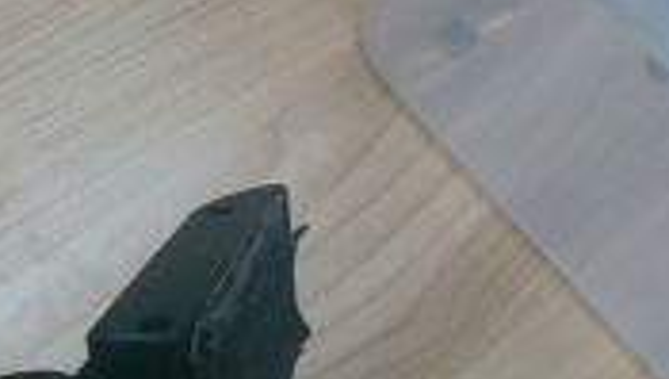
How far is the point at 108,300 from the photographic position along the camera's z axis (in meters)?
0.20

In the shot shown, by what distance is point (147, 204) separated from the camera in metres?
0.22

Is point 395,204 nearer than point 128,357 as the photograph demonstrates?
No

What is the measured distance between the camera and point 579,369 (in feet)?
0.66

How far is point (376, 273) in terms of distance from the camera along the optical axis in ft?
0.69

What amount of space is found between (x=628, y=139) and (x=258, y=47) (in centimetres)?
11.3

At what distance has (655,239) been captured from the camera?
176 millimetres

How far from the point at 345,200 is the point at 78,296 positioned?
2.68 inches

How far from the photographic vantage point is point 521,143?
19.7cm

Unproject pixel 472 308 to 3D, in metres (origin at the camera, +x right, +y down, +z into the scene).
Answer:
(0.035, 0.030, 0.208)

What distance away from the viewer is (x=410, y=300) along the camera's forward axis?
208 mm

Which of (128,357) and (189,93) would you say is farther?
(189,93)

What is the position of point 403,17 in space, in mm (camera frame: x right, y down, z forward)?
(18, -42, 210)

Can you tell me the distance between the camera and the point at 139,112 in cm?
22.8

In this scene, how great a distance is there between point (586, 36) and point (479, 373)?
87 millimetres

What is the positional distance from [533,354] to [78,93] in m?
0.14

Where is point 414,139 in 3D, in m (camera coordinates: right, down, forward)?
(0.023, -0.013, 0.230)

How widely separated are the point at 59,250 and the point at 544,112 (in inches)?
4.70

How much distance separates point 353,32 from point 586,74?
0.09 meters

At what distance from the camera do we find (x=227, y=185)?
220 mm
